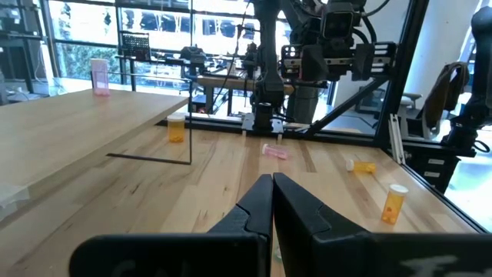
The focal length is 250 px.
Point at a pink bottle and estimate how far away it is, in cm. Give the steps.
Location: (269, 150)
Edge pixels: (262, 148), (287, 156)
Apparent span = √((287 − 262)² + (156 − 148)²) = 26 px
Real span ≈ 6.5 cm
Distance from the camera = focal length × real span ÷ apparent span = 250 × 6.5 ÷ 26 = 62.5 cm
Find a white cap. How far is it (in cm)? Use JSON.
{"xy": [398, 189], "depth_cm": 38.6}
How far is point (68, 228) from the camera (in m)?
0.332
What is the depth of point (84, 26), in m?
3.708
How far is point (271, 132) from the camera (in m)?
0.739
